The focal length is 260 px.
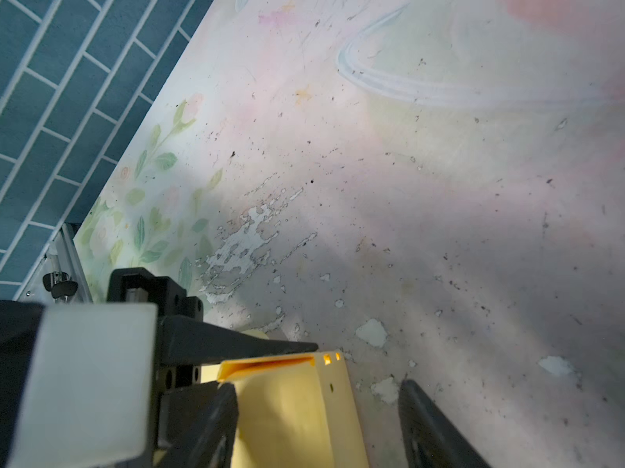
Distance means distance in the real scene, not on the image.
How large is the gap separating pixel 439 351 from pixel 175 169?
1.198ft

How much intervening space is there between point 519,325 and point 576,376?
3.2 centimetres

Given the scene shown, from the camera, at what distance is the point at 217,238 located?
29.0 cm

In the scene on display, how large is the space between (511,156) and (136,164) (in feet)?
1.575

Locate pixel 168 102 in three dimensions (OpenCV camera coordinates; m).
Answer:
(-0.225, -0.191, 0.422)

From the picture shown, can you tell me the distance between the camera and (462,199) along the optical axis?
0.603 ft

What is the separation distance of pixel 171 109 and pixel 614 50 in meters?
0.475

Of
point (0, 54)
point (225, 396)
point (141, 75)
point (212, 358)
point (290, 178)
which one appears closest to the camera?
point (225, 396)

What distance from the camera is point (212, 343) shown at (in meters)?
0.126

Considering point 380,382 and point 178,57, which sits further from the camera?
point 178,57

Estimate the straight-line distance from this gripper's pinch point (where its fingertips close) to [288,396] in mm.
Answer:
12

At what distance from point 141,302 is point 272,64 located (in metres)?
0.295

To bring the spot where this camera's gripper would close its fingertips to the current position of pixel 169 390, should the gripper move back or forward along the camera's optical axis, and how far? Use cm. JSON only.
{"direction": "forward", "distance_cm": 2.7}

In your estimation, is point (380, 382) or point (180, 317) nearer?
point (180, 317)

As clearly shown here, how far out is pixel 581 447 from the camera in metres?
0.127

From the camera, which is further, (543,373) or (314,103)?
(314,103)

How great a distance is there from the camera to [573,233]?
15.2cm

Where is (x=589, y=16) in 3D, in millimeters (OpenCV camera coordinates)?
(181, -134, 179)

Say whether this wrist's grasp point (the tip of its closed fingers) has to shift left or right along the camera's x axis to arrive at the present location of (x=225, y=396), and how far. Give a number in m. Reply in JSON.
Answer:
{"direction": "left", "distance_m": 0.027}

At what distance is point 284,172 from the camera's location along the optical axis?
0.881 ft

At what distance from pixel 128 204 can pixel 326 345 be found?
372 millimetres

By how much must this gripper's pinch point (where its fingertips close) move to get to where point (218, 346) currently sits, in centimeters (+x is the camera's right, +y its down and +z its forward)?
(-4.5, -0.3, 3.5)

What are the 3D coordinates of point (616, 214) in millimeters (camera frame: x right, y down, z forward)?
(168, -10, 145)

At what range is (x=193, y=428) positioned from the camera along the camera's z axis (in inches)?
2.76

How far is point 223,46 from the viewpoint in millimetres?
387

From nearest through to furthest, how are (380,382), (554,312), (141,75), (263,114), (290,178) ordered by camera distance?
(554,312) → (380,382) → (290,178) → (263,114) → (141,75)

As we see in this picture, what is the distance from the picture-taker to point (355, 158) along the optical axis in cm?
23.4
